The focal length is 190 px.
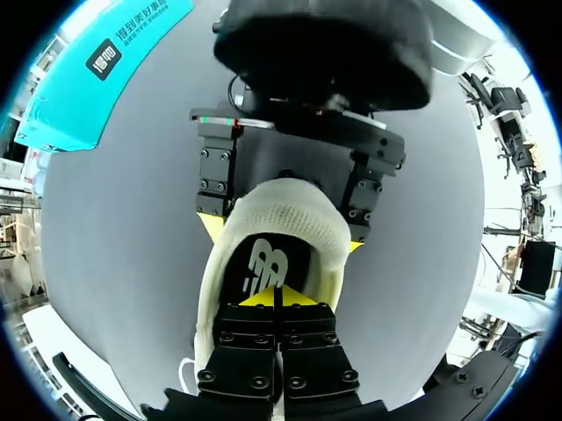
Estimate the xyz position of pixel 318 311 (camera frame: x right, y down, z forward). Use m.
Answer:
(0.019, 0.047, 0.080)

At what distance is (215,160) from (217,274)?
67 mm

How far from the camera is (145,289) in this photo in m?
0.16

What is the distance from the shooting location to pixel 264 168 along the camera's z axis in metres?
0.17

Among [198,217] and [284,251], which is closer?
[284,251]

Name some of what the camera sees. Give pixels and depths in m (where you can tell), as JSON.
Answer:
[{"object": "teal shoebox", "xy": [97, 70]}, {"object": "black insole", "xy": [262, 268], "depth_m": 0.130}]

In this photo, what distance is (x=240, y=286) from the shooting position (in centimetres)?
12.5

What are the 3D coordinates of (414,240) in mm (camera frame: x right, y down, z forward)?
(163, 31, 180)

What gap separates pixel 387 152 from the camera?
0.285ft

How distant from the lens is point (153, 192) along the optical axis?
166mm

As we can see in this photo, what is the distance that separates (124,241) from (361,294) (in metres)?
0.28

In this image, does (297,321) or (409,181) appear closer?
(297,321)

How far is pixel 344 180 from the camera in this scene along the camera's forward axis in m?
0.18

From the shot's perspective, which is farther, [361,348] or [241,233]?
[361,348]

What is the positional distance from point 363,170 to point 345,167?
79 mm

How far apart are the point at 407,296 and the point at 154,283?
0.996 ft

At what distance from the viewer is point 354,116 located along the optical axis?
0.08m

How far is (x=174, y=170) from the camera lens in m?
0.17
